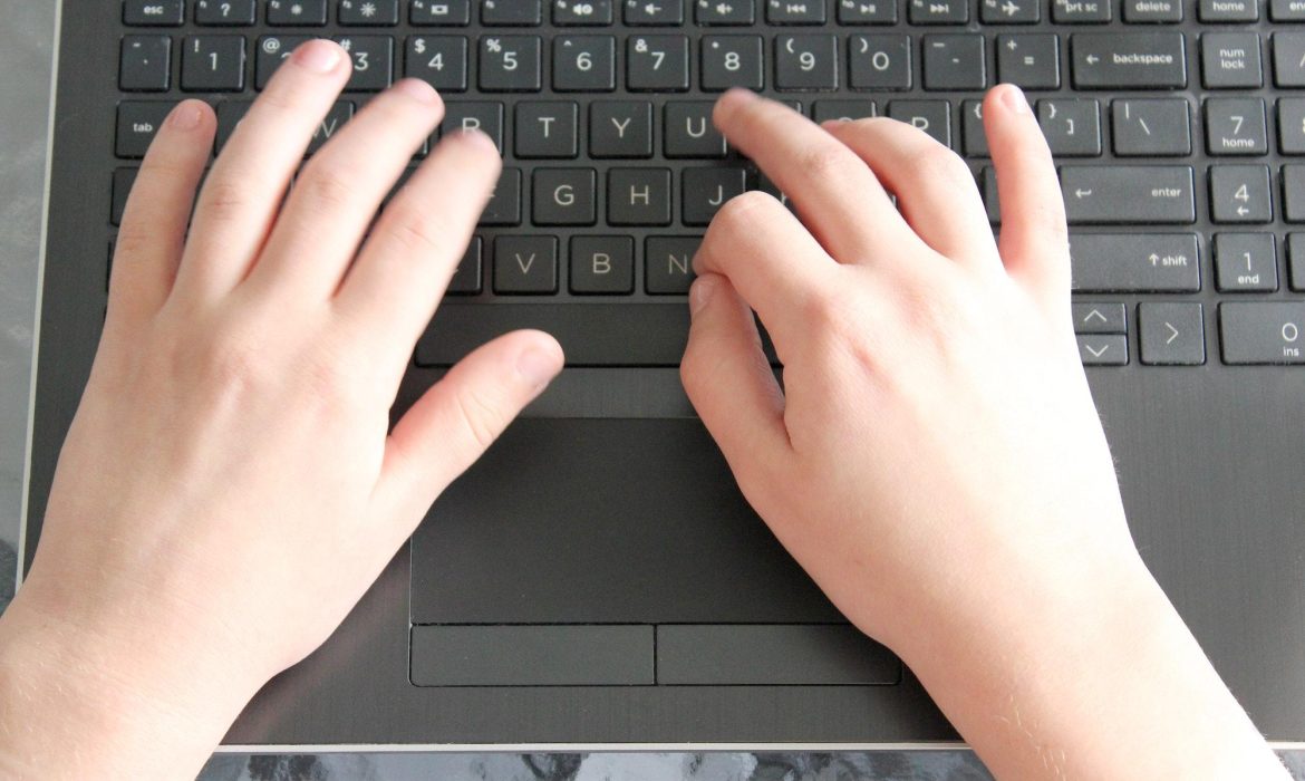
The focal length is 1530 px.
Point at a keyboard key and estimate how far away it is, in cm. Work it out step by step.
Location: (570, 328)
Edges: (427, 330), (688, 334)
Size in pixels = √((688 - 427)² + (334 - 330)²) = 261 px
Real size ≈ 6.5 cm
Depth = focal length × real size / size in pixels = 1530 × 6.5 / 261 = 38.1 cm
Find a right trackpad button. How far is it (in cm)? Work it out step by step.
Location: (772, 656)
Edges: (657, 653), (899, 661)
Size in pixels = √((899 - 657)² + (661 - 653)²) = 242 px
Real size ≈ 6.0 cm
Depth = focal length × real size / size in pixels = 1530 × 6.0 / 242 = 37.9 cm
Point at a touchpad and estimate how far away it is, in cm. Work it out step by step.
Location: (603, 536)
Edges: (423, 523), (795, 563)
Size in pixels = √((795 - 423)² + (563 - 523)²) = 374 px
Real size ≈ 9.2 cm
Depth = focal length × real size / size in pixels = 1530 × 9.2 / 374 = 37.6 cm
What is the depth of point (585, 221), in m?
0.384
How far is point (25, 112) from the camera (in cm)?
40.7
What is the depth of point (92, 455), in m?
0.354
